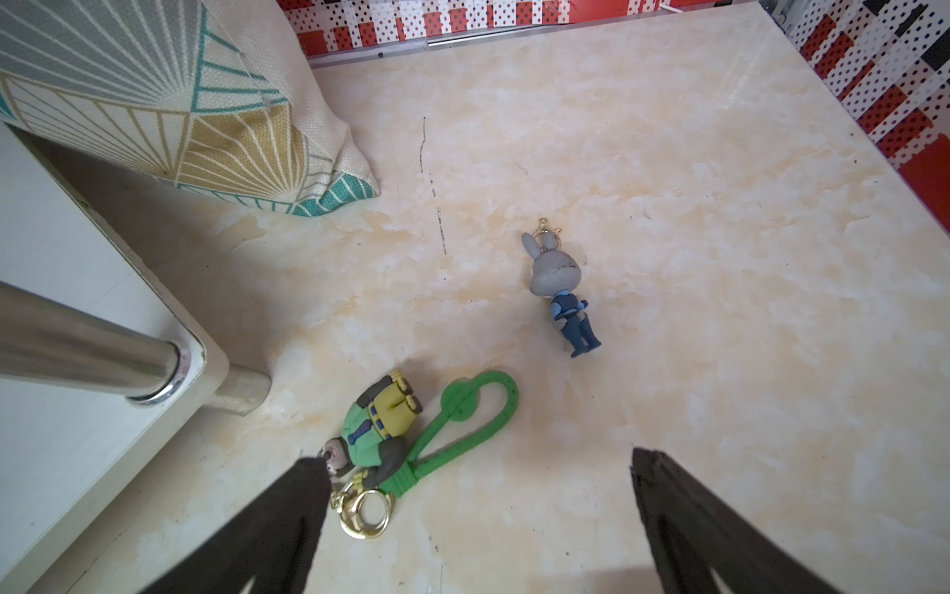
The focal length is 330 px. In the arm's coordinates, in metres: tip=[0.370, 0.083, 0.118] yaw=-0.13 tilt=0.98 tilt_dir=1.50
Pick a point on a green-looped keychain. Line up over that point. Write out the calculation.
Green-looped keychain: pixel (460, 397)
Where the gripper would land: (496, 487)
Gap right in the picture ≈ -0.021 m
Gap up in the picture ≈ 0.047 m
Picture right, in the arm's axes = (cos(yaw), sin(yaw)) = (cos(-0.13), sin(-0.13)) = (0.992, -0.130)
Picture up, in the arm's axes = (-sin(yaw), cos(yaw)) = (0.130, 0.992)
Move = gap right × picture right + gap up × picture up = -0.021 × (0.992, -0.130) + 0.047 × (0.130, 0.992) = (-0.015, 0.049) m
Goal = tip + move = (0.370, 0.083) + (-0.015, 0.049) = (0.355, 0.132) m
Distance to move = √((-0.015)² + 0.049²) = 0.051 m
Lined up already (within 0.02 m)? 0.051 ≥ 0.02, so no
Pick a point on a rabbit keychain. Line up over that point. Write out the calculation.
Rabbit keychain: pixel (555, 271)
Where the gripper would land: (496, 487)
Gap right in the picture ≈ 0.041 m
Gap up in the picture ≈ 0.112 m
Picture right, in the arm's axes = (cos(yaw), sin(yaw)) = (cos(-0.13), sin(-0.13)) = (0.992, -0.130)
Picture up, in the arm's axes = (-sin(yaw), cos(yaw)) = (0.130, 0.992)
Move = gap right × picture right + gap up × picture up = 0.041 × (0.992, -0.130) + 0.112 × (0.130, 0.992) = (0.055, 0.106) m
Goal = tip + move = (0.370, 0.083) + (0.055, 0.106) = (0.425, 0.189) m
Distance to move = √(0.055² + 0.106²) = 0.119 m
Lined up already (within 0.02 m)? 0.119 ≥ 0.02, so no
